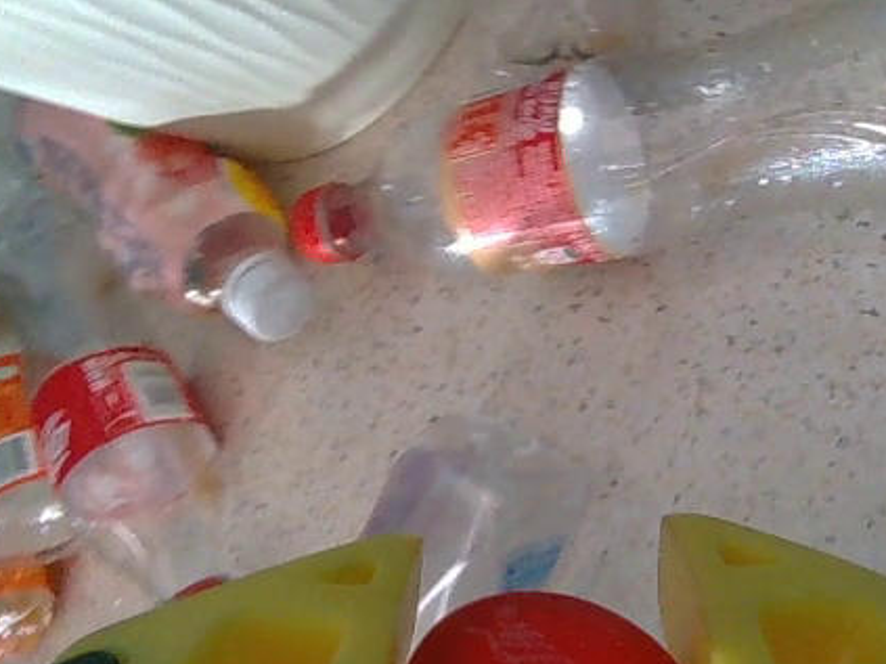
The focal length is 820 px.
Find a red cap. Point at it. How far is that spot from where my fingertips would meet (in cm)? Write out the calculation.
Where the fingertips would meet: at (539, 562), depth: about 9.3 cm
Red cap: at (325, 227), depth: about 30.3 cm
Forward = object depth - fingertip depth = 30.3 - 9.3 = 21.0 cm
Right of the fingertips: about -7.6 cm
Down from the fingertips: about -4.6 cm
Distance = sqrt(forward^2 + right^2 + down^2) = sqrt(21.0^2 + (-7.6)^2 + (-4.6)^2) = 22.8 cm
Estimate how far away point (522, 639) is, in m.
0.077
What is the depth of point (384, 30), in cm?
31.9
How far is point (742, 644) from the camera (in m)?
0.064
